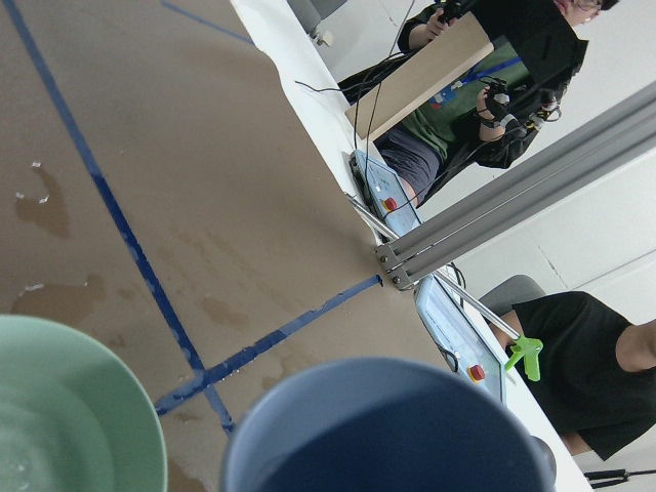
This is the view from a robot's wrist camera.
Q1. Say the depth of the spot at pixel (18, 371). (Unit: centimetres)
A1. 20.6 cm.

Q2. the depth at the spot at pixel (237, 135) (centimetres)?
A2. 51.9 cm.

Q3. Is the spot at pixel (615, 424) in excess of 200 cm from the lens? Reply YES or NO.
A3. NO.

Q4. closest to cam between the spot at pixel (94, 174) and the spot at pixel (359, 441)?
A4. The spot at pixel (359, 441).

